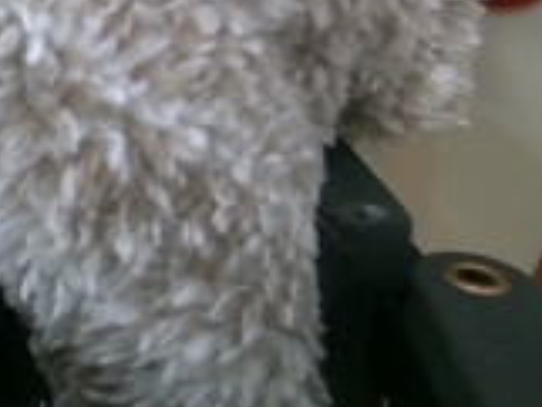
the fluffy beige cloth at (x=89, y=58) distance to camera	7 cm
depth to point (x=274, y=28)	8 cm
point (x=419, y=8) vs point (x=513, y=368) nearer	point (x=513, y=368)
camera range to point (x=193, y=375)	8 cm
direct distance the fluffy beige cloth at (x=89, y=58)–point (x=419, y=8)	4 cm
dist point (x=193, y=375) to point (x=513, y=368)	3 cm
